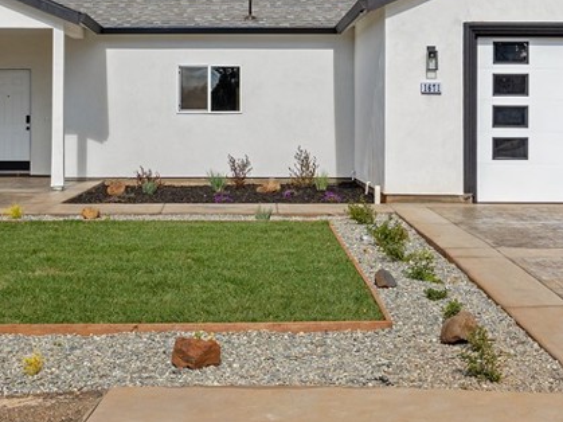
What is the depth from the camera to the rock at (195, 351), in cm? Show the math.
Opposite edges: (170, 354), (221, 354)
Physical size across the view: about 32.8 cm
Size in the image = 221 - 170 = 51 px
Focal length: about 830 px
Depth = focal length * physical size / size in the image = 830 * 32.8 / 51 = 533.8 cm
